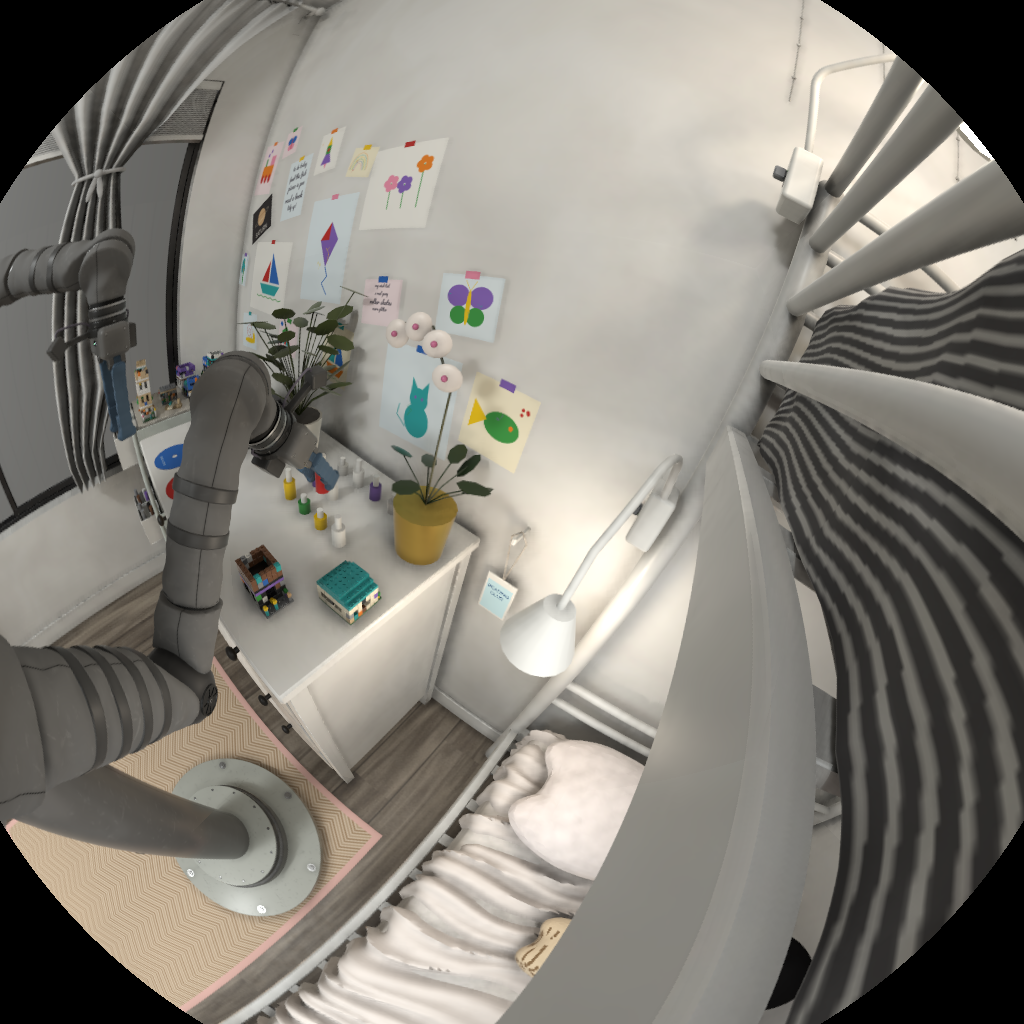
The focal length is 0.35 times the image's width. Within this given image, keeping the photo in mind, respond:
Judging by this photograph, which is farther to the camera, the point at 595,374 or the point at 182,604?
the point at 595,374

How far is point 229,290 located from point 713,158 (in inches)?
59.54

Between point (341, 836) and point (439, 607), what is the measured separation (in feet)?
2.816

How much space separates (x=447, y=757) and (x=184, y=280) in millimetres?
1923

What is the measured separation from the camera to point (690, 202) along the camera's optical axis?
308 mm

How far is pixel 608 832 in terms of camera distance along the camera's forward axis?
0.449m

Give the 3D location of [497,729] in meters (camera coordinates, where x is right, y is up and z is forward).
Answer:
(-0.050, -0.748, 1.085)

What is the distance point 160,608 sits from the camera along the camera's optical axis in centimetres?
23.9

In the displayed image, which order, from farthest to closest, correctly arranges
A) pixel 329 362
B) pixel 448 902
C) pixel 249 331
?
pixel 249 331
pixel 329 362
pixel 448 902

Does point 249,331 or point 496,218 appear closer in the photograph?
point 496,218

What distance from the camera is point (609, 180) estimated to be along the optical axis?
0.341m

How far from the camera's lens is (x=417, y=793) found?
896 millimetres

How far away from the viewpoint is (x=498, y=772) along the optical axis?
71.6 centimetres

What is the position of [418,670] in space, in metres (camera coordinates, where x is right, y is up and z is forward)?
(-0.254, -0.430, 0.891)

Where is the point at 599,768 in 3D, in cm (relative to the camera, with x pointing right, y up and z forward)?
(17.3, -50.6, 57.2)

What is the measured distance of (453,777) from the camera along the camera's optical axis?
38.47 inches

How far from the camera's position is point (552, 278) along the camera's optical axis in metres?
0.453

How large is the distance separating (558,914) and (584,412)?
0.934 metres

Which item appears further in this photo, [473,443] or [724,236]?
[473,443]

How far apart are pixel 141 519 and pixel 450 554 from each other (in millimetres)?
1214

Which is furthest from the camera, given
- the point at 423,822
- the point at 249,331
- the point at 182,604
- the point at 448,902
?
the point at 249,331

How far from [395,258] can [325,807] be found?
1.476 m

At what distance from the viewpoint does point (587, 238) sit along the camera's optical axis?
0.401 m
